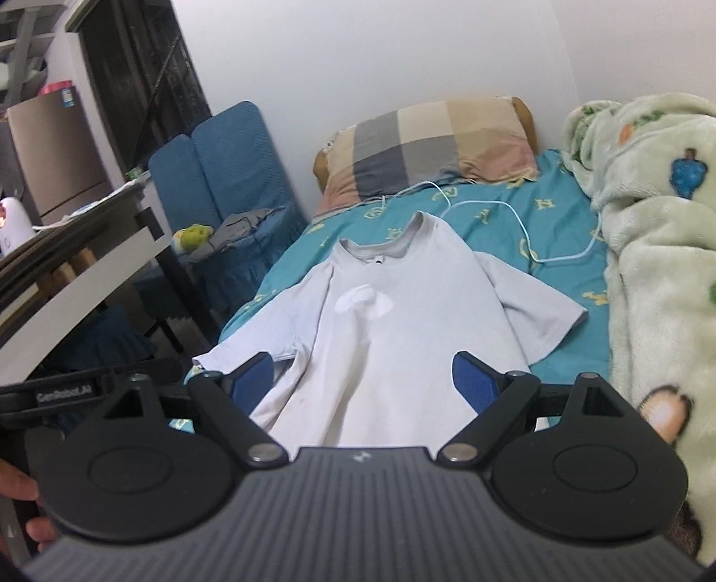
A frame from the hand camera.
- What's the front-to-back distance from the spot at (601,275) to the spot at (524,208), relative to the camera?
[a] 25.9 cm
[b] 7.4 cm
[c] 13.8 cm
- a
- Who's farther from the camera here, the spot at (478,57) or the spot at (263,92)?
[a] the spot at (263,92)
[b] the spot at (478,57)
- a
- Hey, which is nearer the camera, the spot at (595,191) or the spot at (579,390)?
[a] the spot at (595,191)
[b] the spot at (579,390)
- b
